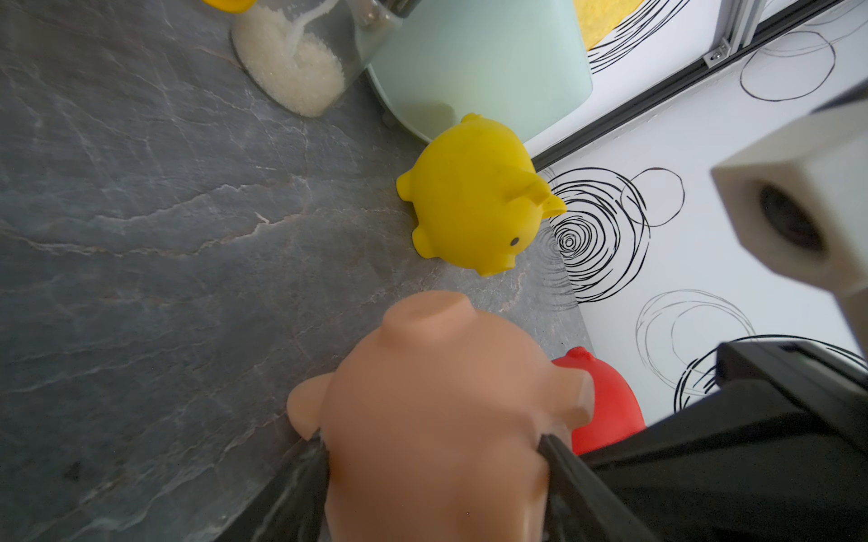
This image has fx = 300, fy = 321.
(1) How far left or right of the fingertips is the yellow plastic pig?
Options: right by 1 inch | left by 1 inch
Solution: right by 1 inch
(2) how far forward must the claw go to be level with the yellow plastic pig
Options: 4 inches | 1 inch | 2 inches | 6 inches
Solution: 6 inches
